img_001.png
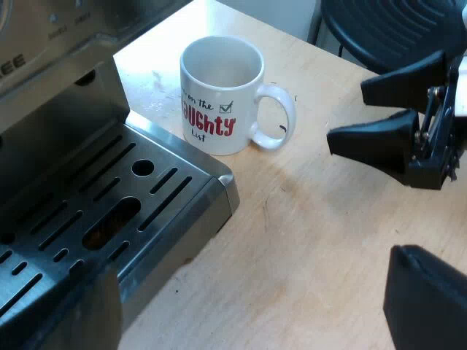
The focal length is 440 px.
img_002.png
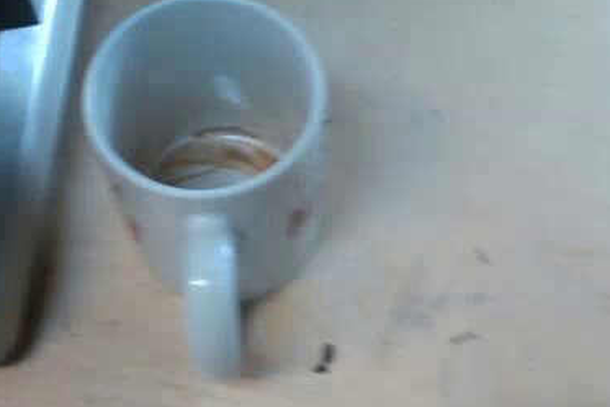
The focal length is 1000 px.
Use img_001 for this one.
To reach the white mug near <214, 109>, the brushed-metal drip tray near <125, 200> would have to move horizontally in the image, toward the right.
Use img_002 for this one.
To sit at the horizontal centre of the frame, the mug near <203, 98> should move right.
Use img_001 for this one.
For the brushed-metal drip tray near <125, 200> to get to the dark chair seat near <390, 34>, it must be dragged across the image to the right.
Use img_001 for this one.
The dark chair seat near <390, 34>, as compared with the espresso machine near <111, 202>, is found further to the right in the image.
